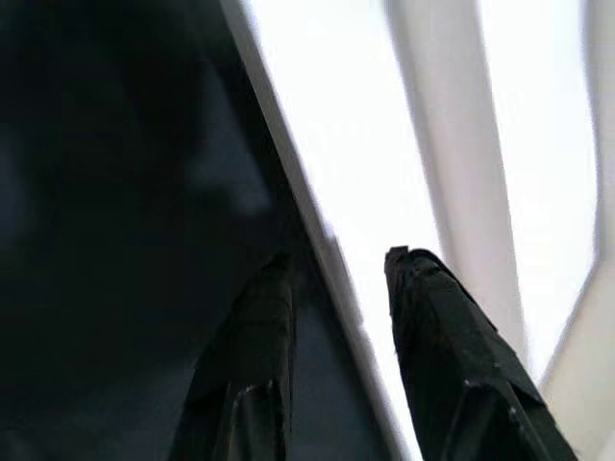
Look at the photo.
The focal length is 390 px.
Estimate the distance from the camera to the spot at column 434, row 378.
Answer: Around 2.6 in
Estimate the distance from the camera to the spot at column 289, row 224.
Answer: Around 4.7 in
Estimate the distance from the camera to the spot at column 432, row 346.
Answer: Around 2.7 in
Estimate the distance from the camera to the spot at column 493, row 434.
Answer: Around 2.3 in
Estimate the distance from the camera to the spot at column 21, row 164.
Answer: Around 3.8 in
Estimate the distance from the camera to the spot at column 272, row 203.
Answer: Around 4.6 in
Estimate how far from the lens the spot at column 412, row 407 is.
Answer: Around 3.0 in
